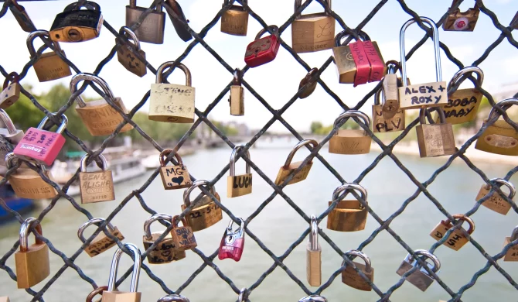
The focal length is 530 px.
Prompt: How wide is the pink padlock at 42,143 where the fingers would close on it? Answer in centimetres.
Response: Somewhere near 3.5 centimetres.

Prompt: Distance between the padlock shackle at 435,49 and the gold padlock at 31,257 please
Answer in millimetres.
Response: That's roughly 406 millimetres.

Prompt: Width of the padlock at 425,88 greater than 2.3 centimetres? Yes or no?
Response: Yes

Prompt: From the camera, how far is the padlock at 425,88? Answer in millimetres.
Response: 441 millimetres.

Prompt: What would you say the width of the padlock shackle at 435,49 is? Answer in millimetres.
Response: Somewhere near 35 millimetres.

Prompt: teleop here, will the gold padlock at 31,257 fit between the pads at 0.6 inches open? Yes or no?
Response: No

